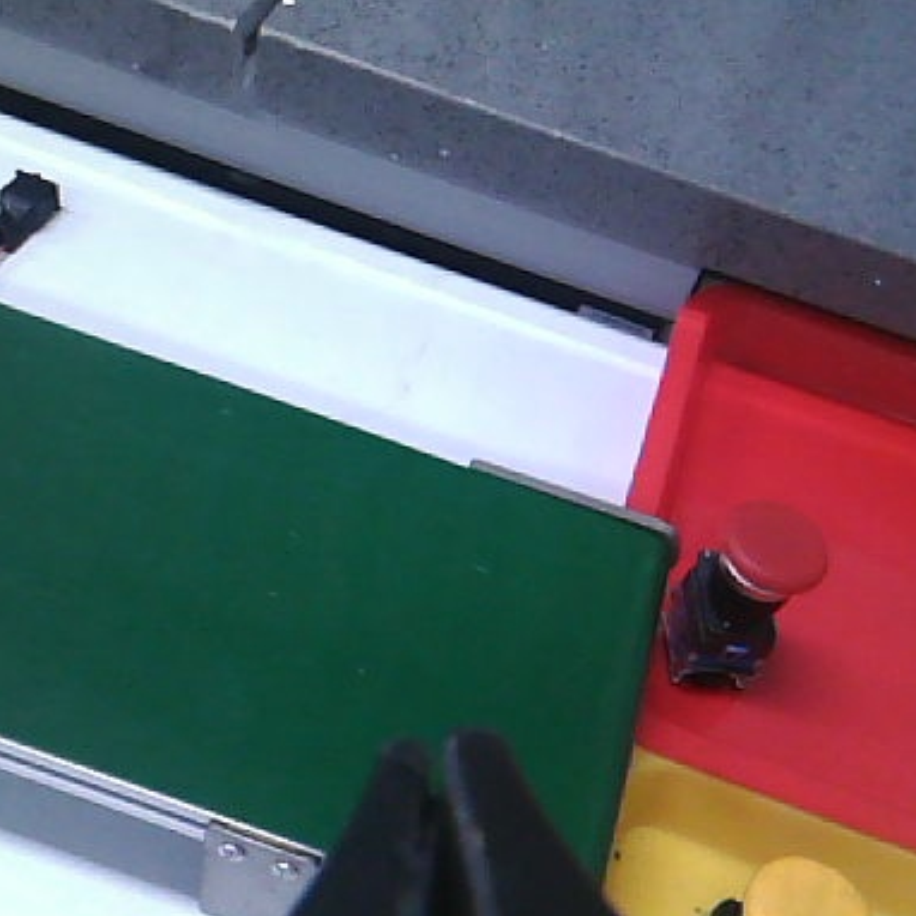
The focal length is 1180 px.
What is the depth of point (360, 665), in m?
0.36
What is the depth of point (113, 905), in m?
0.38
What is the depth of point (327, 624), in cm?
37.0
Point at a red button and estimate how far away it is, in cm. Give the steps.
Location: (778, 547)
Endpoints: (725, 549), (826, 549)
Apparent span = 826 − 725 = 101 px
Physical span ≈ 3.5 cm
Distance = focal length × physical span / apparent span = 1180 × 3.5 / 101 = 40.9 cm
